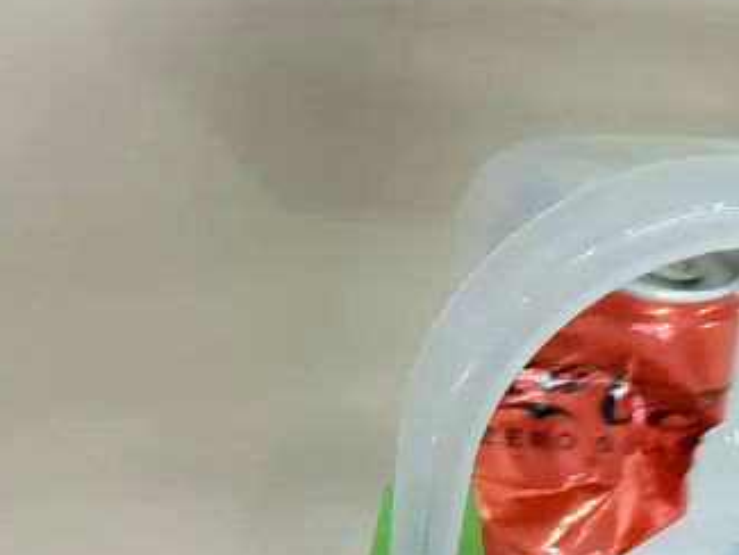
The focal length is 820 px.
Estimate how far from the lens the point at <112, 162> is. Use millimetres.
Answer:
305
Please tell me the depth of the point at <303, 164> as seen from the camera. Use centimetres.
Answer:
31.3
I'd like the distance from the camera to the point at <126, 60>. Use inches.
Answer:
11.4
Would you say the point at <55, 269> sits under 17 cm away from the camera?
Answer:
no
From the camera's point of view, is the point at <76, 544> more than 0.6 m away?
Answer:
no
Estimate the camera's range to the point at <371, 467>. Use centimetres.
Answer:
37.8
